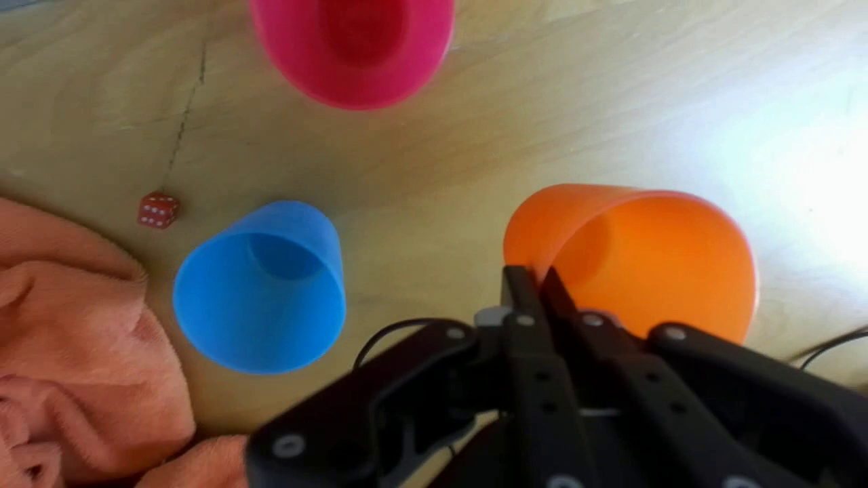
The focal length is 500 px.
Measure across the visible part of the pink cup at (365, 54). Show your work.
True size: about 6.8 cm
Edge pixels: (269, 54), (444, 54)
Size in the image = 444 - 269 = 175 px
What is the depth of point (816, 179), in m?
0.325
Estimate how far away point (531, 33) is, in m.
0.275
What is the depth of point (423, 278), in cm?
32.6
